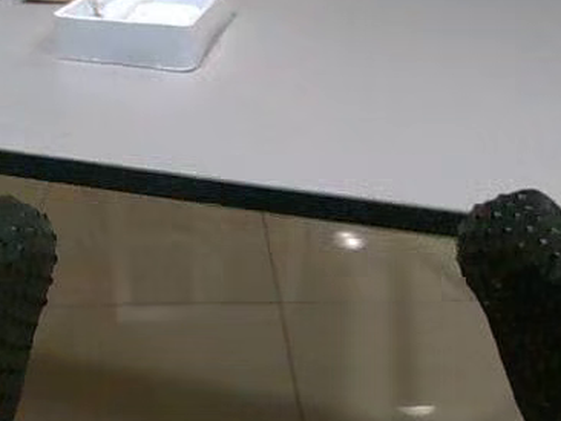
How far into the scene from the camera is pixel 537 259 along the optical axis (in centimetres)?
8.7

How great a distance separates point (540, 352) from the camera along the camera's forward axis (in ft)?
0.283

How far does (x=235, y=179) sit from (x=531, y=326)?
215mm

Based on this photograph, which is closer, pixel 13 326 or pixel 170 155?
pixel 13 326

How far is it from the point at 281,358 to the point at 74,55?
0.745m

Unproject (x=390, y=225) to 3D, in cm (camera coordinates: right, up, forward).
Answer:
(5.0, -0.7, 29.5)

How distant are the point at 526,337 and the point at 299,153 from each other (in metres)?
0.236

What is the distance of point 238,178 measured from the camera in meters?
0.295

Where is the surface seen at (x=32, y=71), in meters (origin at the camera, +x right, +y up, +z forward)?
(-0.160, 0.090, 0.381)

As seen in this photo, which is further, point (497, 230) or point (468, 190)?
point (468, 190)

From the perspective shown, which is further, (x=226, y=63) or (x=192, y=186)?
(x=226, y=63)

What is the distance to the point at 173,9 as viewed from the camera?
48.1cm

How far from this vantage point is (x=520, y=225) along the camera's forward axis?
0.093m

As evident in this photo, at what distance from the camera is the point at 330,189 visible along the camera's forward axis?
292 mm

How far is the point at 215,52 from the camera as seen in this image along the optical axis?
1.391ft

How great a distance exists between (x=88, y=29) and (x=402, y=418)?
78.9cm

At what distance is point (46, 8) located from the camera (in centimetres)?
47.8

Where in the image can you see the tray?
[144, 14]
